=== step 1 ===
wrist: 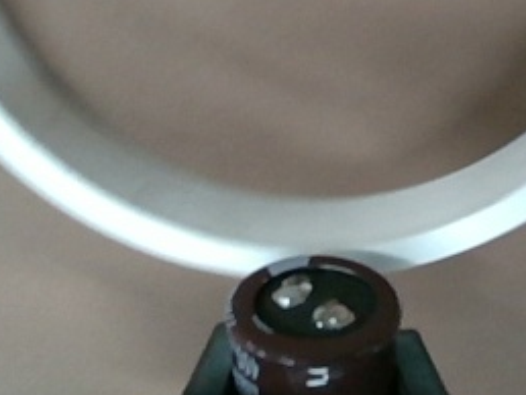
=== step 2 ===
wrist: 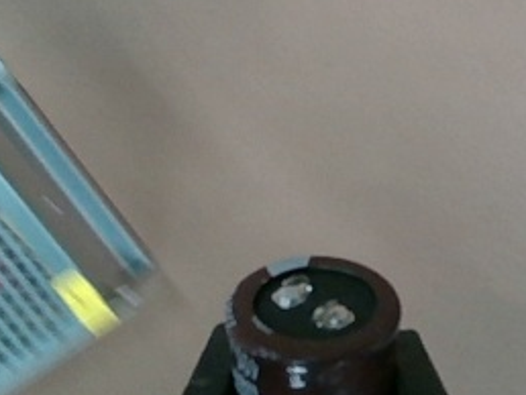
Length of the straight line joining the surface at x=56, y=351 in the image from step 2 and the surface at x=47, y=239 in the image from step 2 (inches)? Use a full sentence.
The distance separating the surface at x=56, y=351 in the image from step 2 and the surface at x=47, y=239 in the image from step 2 is roughly 1.6 inches.
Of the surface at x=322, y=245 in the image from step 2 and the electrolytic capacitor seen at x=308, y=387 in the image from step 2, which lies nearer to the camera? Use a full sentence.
In the comparison between the surface at x=322, y=245 in the image from step 2 and the electrolytic capacitor seen at x=308, y=387 in the image from step 2, the closer to the camera is the electrolytic capacitor seen at x=308, y=387 in the image from step 2.
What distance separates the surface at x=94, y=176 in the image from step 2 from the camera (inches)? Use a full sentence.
Along the camera's viewing axis, the surface at x=94, y=176 in the image from step 2 is 12.1 inches out.
